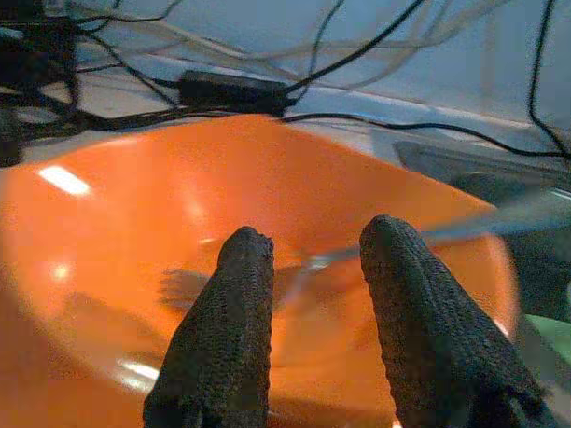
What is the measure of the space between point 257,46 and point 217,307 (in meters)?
0.454

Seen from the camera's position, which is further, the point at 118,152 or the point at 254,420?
the point at 118,152

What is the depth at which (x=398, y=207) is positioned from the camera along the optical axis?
20.9 cm

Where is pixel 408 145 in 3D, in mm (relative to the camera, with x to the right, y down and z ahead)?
(149, -82, 453)

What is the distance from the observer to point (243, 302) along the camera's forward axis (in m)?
0.070

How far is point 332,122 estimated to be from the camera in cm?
48.1

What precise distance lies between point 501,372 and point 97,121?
0.372 meters

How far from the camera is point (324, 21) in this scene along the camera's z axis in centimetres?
44.0

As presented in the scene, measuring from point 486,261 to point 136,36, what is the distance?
473 mm

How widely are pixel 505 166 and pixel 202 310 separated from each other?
488 millimetres

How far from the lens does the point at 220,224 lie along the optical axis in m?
0.231

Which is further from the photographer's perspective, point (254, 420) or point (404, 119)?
point (404, 119)

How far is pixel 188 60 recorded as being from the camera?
472 mm

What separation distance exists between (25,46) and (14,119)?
0.490 feet

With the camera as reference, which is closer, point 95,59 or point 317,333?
point 317,333

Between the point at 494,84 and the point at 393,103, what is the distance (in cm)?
12.9

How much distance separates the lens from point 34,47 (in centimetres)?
39.3

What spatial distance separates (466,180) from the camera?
424 mm

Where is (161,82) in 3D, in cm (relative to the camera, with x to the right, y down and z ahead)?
(-14.9, -15.9, 45.6)

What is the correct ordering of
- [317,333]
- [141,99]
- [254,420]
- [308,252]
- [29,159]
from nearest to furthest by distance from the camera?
[254,420] → [317,333] → [308,252] → [29,159] → [141,99]

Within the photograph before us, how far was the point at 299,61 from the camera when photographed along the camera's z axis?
0.466 meters

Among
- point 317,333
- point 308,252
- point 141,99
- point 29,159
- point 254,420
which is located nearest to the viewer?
point 254,420

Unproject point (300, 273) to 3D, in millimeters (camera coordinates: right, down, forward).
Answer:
(9, 34, 214)
